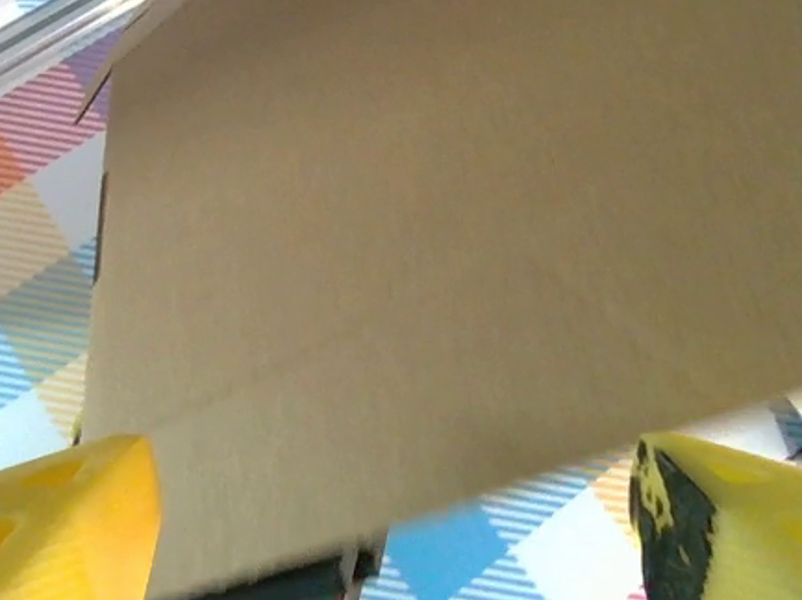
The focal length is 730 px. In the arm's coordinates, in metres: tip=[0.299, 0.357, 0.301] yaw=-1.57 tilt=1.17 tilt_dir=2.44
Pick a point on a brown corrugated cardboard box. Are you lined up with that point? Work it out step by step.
Brown corrugated cardboard box: at (645, 169)
Going straight down, the gripper lands at: (755, 210)
Offset right in the picture ≈ -0.015 m
Offset up in the picture ≈ -0.011 m, ignoring height (the point only appears above the landing spot because of the viewpoint)
Picture right, in the arm's axes = (cos(yaw), sin(yaw)) = (cos(-1.57), sin(-1.57)) = (0.001, -1.000)
Picture up, in the arm's axes = (-sin(yaw), cos(yaw)) = (1.000, 0.001)
Move = offset right × picture right + offset up × picture up = -0.015 × (0.001, -1.000) + (-0.011) × (1.000, 0.001) = (-0.011, 0.015) m
Goal = tip + move = (0.299, 0.357) + (-0.011, 0.015) = (0.288, 0.372) m
Distance to move = √((-0.011)² + 0.015²) = 0.019 m
Lined up (within 0.02 m)? 0.019 < 0.02, so yes
